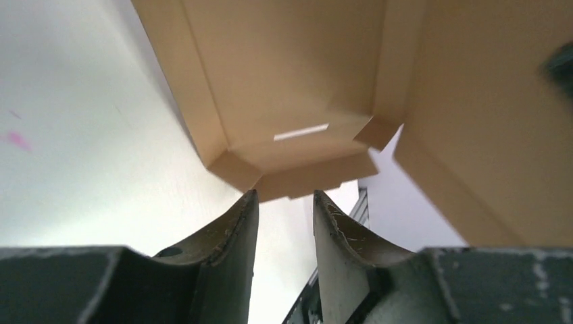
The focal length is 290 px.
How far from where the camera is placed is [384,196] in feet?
2.37

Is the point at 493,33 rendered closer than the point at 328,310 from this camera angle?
No

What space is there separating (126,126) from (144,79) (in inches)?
1.36

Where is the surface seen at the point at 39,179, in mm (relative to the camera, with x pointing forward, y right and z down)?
(137, -118, 8)

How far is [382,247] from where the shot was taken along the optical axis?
0.253 ft

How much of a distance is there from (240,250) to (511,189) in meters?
0.16

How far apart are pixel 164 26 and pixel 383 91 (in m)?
0.17

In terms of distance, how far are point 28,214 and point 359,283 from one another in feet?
0.51

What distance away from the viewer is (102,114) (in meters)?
0.16

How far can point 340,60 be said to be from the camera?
22.2 centimetres

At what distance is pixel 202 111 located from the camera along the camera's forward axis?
0.22m

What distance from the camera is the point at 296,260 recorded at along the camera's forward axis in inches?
14.88

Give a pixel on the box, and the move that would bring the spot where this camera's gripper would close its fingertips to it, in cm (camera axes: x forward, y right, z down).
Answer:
(297, 74), offset (7.4, 0.9, -8.6)

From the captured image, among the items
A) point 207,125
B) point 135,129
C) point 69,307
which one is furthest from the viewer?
point 207,125

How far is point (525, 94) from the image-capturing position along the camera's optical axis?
0.14 metres

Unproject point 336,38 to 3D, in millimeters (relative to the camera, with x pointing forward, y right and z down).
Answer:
(210, 35, -91)

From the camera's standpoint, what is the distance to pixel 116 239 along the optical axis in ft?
0.55

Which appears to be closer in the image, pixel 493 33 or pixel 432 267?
pixel 432 267
